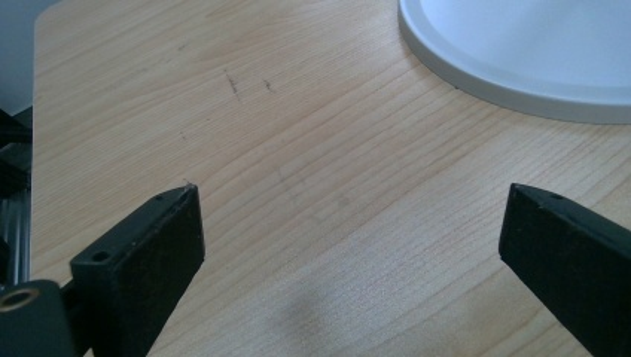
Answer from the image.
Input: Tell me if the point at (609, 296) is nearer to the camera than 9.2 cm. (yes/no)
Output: Yes
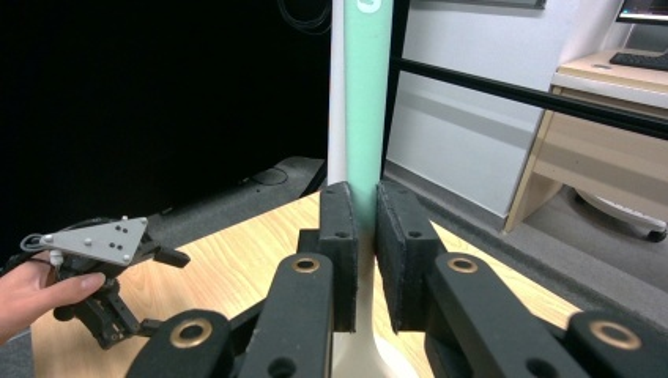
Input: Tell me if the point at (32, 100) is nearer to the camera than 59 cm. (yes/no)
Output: No
